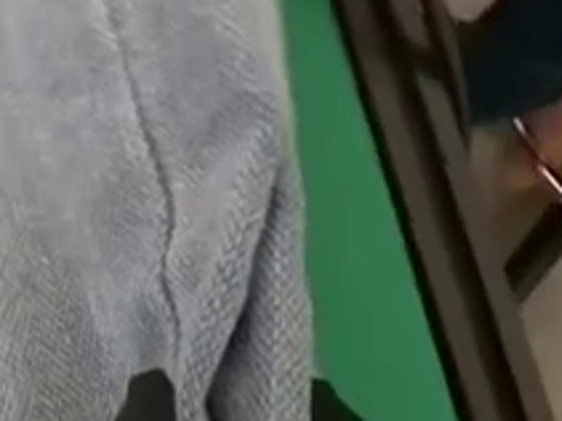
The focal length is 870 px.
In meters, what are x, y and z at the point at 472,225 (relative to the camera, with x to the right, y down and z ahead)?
(0.047, 0.004, 0.233)

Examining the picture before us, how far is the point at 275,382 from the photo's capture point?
87 millimetres

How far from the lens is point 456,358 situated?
22.2 cm

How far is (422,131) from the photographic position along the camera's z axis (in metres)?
0.239

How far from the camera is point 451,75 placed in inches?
9.64

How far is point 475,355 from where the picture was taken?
0.223 metres

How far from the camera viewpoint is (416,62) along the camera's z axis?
0.245m

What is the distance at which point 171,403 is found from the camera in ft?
0.307

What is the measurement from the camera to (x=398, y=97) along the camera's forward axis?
24.1cm

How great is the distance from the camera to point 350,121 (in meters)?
0.235

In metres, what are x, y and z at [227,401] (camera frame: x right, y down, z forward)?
(-0.006, 0.020, 0.088)

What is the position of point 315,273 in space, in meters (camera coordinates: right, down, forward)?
(0.008, 0.016, 0.220)
